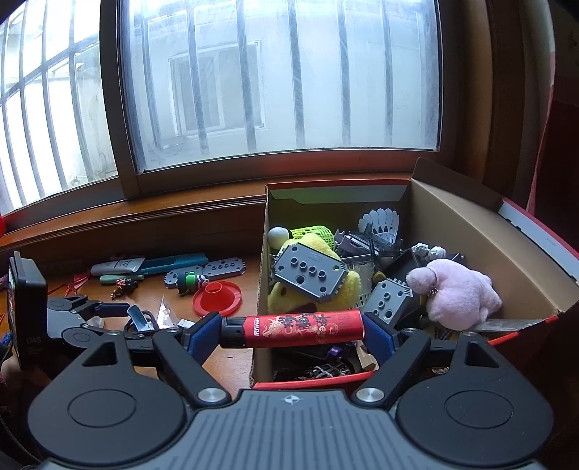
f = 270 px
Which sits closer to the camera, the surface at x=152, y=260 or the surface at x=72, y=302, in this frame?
surface at x=72, y=302
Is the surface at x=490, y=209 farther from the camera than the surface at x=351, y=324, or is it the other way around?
surface at x=490, y=209
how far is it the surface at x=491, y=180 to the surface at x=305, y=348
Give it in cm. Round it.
52
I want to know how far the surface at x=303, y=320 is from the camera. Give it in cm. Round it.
13
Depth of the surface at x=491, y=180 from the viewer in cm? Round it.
45
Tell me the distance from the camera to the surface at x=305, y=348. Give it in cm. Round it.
25
